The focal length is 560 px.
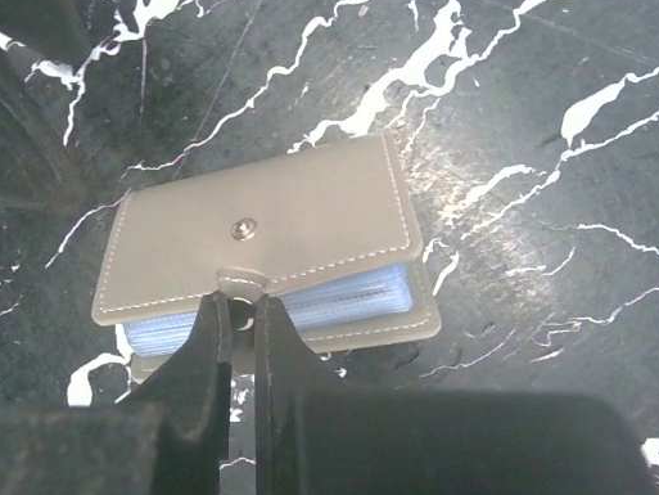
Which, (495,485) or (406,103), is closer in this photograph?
(495,485)

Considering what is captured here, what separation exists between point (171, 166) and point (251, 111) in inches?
1.59

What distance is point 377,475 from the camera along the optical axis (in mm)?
32

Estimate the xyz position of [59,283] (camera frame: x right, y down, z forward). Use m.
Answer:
(-0.119, 0.016, 0.233)

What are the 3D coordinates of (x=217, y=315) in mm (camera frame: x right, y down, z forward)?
(-25, 15, 123)

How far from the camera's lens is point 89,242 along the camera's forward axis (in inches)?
9.09

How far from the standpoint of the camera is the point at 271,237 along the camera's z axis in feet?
0.567

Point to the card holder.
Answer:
(262, 239)

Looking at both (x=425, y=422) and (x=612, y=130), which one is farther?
(x=612, y=130)

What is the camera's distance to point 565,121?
214 mm

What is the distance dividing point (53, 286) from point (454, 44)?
19.3 cm

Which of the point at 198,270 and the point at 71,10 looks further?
the point at 71,10

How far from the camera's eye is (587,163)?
0.703ft

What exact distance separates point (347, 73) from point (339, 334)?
0.105 metres

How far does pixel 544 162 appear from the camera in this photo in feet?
0.706

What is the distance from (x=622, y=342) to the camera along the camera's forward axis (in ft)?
0.714

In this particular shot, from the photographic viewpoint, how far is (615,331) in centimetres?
21.8

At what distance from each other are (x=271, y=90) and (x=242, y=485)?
0.162 m
